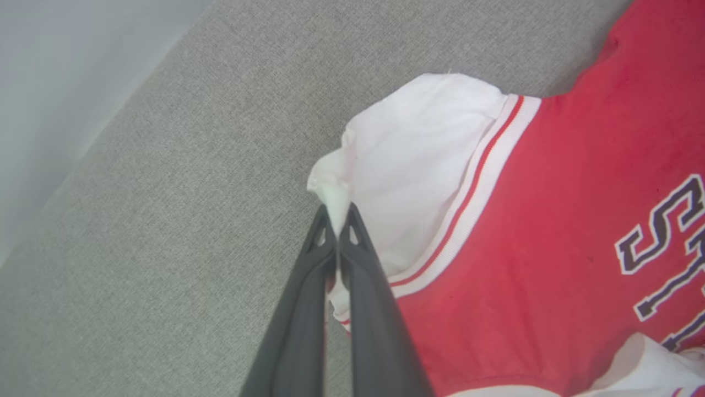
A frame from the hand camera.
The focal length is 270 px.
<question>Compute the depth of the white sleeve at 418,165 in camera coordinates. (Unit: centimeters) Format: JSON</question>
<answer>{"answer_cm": 15.8}</answer>
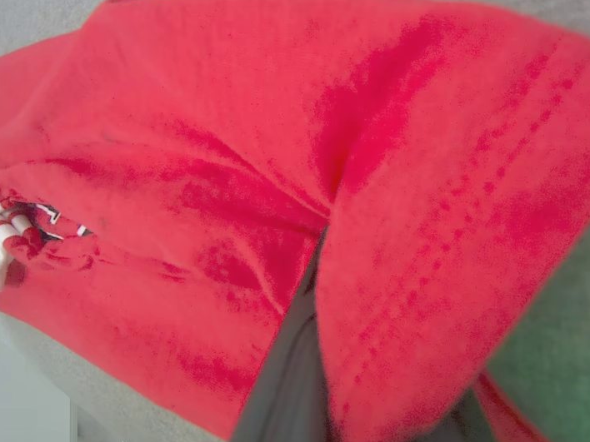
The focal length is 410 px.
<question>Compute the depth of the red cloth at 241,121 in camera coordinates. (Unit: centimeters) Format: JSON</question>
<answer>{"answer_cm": 11.0}</answer>
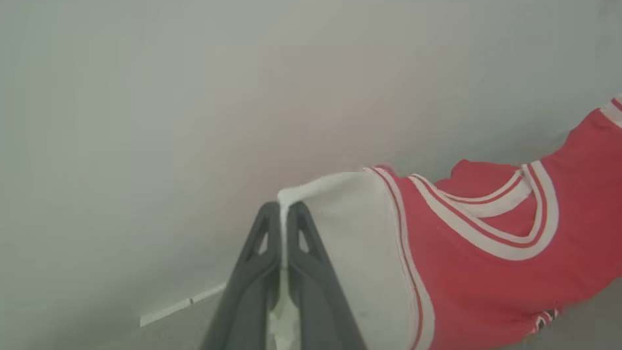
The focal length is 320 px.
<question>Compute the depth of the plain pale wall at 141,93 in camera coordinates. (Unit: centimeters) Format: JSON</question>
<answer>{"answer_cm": 34.7}</answer>
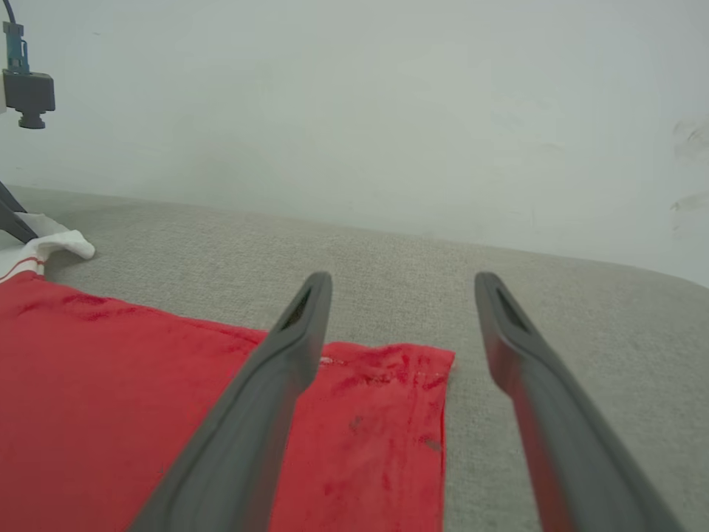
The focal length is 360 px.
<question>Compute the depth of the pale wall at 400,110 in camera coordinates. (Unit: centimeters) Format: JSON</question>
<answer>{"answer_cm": 47.7}</answer>
